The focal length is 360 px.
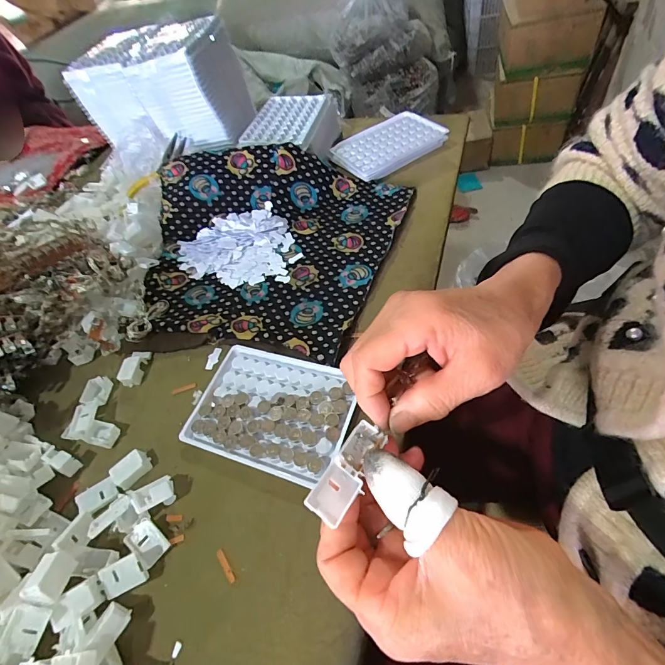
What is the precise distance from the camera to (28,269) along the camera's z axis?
0.368 metres

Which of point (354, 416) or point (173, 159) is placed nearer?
point (354, 416)

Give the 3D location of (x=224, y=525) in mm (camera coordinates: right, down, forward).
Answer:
(-75, 134, 252)

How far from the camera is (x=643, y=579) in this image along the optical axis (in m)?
0.209

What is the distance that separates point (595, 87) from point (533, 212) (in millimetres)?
1862

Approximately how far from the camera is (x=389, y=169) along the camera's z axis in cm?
46.0

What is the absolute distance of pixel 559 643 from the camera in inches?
5.28

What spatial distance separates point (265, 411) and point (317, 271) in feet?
0.513

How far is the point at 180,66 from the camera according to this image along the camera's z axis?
1.313 feet

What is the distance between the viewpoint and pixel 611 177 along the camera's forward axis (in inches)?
11.12

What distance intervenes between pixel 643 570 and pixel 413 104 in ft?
5.112

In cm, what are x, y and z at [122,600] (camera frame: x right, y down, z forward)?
(-13.4, 17.2, 23.3)

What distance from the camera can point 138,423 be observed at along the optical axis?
31.5 cm

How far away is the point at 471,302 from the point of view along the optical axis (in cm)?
19.7

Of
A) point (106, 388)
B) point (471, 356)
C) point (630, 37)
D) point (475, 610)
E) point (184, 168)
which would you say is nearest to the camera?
point (475, 610)

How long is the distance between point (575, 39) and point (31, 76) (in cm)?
179.8

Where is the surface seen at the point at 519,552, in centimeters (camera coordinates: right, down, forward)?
(7.6, 8.9, 14.7)

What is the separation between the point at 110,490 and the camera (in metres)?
0.277

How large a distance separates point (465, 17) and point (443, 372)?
2.709 m

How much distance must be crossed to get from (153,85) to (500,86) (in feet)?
5.007

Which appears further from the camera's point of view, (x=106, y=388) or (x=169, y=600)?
(x=106, y=388)

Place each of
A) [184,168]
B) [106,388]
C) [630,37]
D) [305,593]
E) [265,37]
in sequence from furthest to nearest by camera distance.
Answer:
[265,37] → [630,37] → [184,168] → [106,388] → [305,593]

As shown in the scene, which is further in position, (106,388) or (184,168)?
(184,168)
